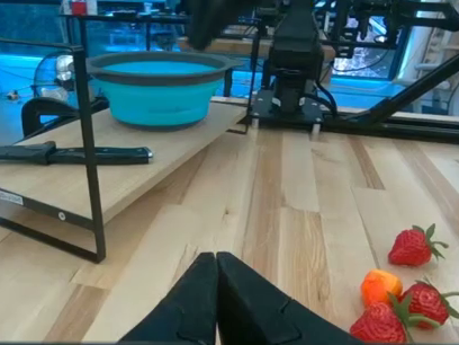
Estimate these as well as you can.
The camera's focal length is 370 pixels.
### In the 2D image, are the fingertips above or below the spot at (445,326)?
above

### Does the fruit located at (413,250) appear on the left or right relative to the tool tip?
right

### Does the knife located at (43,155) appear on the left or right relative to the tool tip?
left

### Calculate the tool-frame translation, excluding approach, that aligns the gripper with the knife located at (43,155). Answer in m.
0.17 metres left and 0.03 metres down

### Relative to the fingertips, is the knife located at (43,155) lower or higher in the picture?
higher

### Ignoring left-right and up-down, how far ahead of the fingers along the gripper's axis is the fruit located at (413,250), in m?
0.20 metres

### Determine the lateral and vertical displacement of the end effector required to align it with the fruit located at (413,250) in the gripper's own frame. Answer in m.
0.19 metres right and 0.10 metres down

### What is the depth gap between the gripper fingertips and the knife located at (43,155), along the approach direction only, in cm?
29 centimetres

